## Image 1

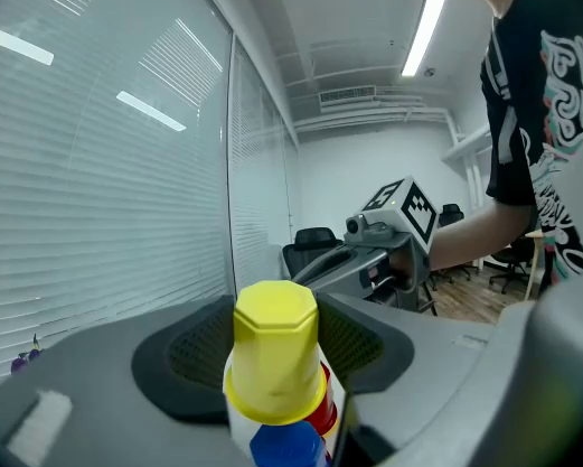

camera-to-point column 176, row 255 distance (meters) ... 0.4
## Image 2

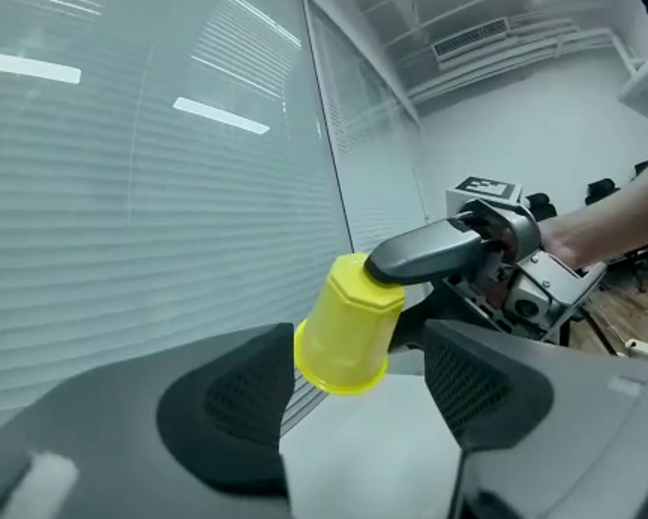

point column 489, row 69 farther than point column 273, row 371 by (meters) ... 1.4
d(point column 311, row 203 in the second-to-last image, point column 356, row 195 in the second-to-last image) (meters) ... 0.8
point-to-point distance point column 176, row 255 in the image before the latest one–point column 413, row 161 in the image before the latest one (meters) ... 3.5
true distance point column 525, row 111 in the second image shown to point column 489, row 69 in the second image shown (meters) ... 0.7
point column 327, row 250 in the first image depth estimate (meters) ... 1.3
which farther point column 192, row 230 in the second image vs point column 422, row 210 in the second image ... point column 422, row 210 in the second image
